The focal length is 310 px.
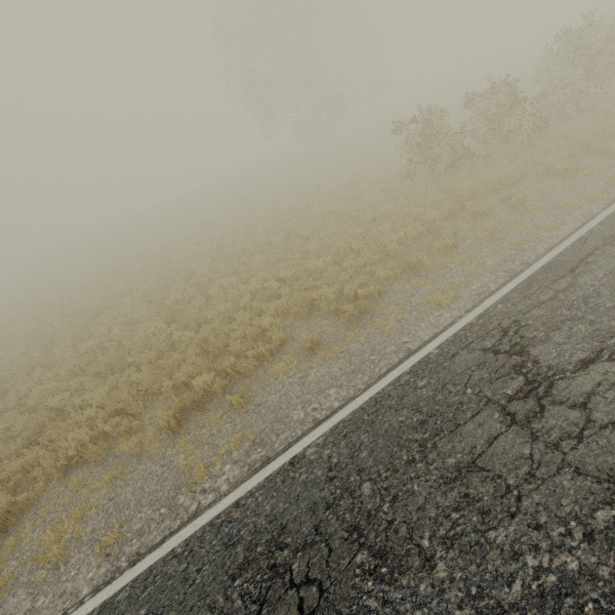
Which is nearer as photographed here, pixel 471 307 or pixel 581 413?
pixel 581 413

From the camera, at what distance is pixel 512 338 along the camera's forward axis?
517cm

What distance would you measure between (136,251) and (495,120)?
2225 centimetres

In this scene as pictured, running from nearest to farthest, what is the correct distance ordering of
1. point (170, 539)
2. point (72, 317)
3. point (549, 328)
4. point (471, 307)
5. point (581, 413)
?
point (581, 413) < point (170, 539) < point (549, 328) < point (471, 307) < point (72, 317)

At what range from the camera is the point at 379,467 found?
4.20 meters

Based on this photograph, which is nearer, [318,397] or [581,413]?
[581,413]

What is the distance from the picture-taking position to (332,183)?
726 inches

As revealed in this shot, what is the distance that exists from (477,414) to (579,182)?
29.2 ft

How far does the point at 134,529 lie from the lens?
4916 mm

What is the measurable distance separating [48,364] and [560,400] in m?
13.9

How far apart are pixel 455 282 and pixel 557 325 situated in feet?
7.53

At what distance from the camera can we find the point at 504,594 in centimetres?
285

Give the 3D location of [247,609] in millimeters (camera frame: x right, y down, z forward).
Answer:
(-661, 3310, 3420)

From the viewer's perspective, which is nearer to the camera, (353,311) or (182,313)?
(353,311)

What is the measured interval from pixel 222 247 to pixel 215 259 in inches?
64.0

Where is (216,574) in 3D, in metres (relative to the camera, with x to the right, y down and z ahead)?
(-1.12, 3.27, 3.82)

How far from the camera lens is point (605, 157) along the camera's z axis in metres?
9.75

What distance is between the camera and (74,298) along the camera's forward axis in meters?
16.8

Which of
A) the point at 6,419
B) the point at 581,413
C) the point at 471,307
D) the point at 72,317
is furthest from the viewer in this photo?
the point at 72,317

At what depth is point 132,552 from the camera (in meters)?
4.58

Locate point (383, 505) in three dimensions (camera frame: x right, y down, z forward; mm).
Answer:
(915, 2399, 3800)

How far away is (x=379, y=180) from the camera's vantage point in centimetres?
1495
